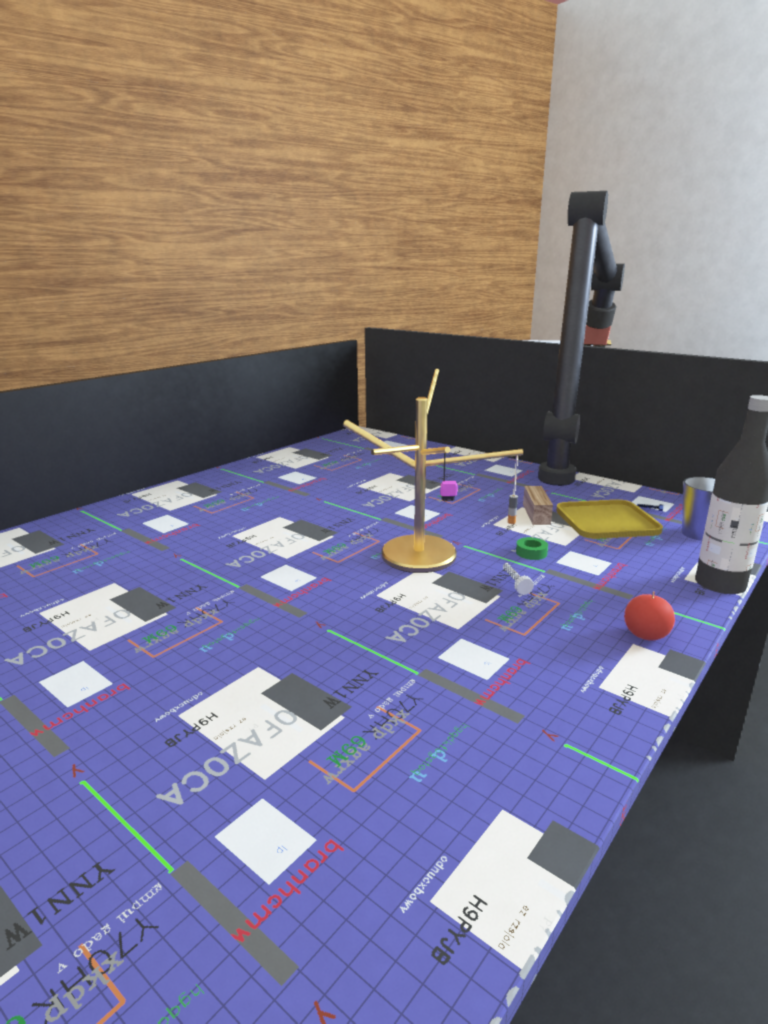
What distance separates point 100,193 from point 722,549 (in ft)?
8.992

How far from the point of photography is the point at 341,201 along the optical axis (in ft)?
10.591

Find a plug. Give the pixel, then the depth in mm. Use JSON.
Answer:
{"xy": [448, 490], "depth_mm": 970}

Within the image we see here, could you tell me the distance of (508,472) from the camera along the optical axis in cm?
153.4

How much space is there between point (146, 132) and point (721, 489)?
2.751m

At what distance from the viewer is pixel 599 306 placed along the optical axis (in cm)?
159.2

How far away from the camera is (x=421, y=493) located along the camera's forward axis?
105.5 centimetres

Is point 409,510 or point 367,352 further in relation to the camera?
point 367,352

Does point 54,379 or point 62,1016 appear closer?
point 62,1016

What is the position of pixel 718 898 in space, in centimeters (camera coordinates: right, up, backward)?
(65.9, -76.1, -123.9)

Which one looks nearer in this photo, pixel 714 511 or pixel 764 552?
pixel 714 511

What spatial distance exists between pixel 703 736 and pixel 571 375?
98.7 cm

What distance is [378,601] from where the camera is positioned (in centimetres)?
96.6

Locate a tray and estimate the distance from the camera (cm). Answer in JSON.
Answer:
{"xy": [608, 519], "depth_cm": 125.3}

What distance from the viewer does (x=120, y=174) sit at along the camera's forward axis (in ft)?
8.642

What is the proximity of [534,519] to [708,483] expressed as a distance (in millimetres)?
329

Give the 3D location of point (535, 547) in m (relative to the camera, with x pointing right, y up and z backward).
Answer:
(0.264, -0.062, -1.098)

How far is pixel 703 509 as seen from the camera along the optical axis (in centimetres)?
113.8

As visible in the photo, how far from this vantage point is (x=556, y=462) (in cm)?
144.0
